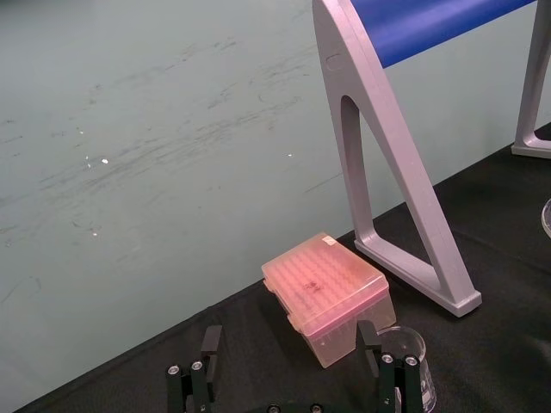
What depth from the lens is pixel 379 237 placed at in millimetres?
378

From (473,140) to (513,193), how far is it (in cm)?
54.4

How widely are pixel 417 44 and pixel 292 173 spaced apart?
0.469 m

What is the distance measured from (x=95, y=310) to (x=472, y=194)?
708 millimetres

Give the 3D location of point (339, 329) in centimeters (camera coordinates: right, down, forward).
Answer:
(4.8, 9.5, 26.5)

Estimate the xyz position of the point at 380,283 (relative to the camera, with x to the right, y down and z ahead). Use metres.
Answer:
(0.081, 0.061, 0.269)

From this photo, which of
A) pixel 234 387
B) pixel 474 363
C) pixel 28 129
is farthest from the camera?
pixel 28 129

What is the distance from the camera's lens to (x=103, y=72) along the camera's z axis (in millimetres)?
575

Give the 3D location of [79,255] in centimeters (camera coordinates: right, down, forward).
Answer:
(-38.2, 9.3, 65.1)

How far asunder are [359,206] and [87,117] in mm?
496

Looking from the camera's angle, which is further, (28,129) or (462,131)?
(462,131)

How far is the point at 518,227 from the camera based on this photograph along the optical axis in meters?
0.324

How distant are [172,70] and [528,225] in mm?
573

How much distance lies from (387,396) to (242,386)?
20.4 centimetres

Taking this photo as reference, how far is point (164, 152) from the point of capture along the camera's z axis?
0.639 metres

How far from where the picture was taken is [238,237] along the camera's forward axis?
734 millimetres

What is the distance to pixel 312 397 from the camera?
0.873 ft

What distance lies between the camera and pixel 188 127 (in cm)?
63.9

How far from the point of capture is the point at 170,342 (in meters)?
0.399

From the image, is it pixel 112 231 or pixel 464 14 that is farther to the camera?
pixel 112 231

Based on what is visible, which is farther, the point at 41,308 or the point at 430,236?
the point at 41,308

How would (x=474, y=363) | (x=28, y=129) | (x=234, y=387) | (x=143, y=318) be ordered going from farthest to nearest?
(x=143, y=318) → (x=28, y=129) → (x=234, y=387) → (x=474, y=363)

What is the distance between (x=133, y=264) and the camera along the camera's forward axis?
0.687 metres
